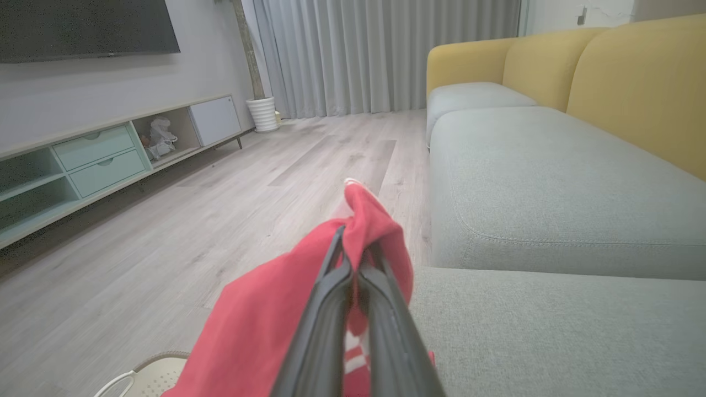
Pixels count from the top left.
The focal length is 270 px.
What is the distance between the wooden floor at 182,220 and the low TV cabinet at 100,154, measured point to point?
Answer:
0.63 m
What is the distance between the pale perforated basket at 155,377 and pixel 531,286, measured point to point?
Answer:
0.71 m
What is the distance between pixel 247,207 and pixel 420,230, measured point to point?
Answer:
0.93 m
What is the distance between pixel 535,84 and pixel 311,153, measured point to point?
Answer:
1.58 m
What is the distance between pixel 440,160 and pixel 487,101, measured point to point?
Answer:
0.87 m
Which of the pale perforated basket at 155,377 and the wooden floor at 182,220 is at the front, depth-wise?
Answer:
The pale perforated basket
